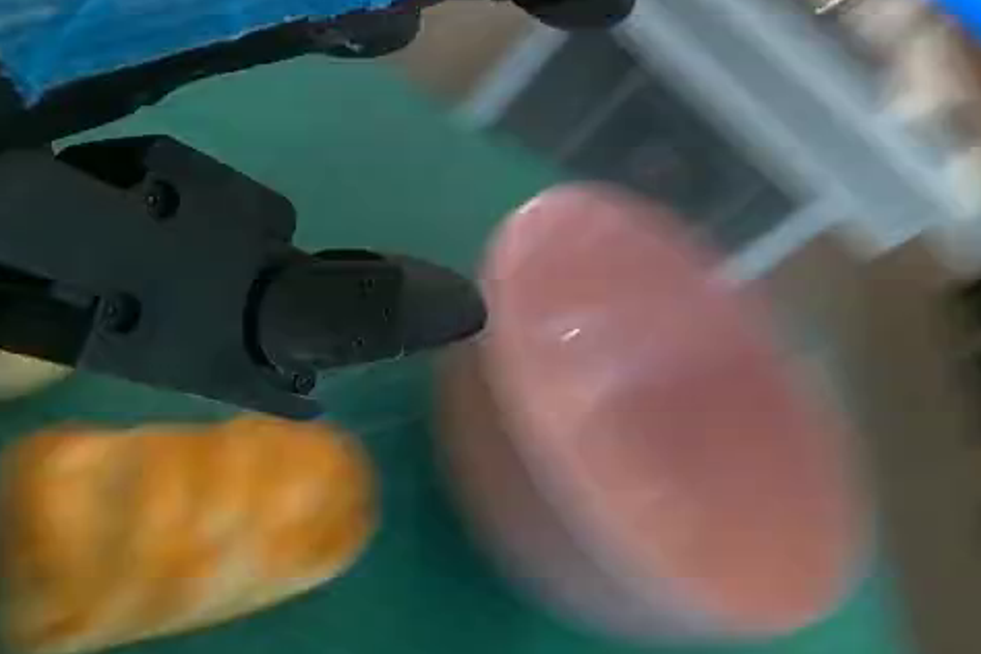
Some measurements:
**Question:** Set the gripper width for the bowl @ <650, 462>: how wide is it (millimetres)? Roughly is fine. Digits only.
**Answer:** 172

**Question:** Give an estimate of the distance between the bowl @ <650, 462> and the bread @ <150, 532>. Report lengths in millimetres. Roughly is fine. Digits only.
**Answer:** 253

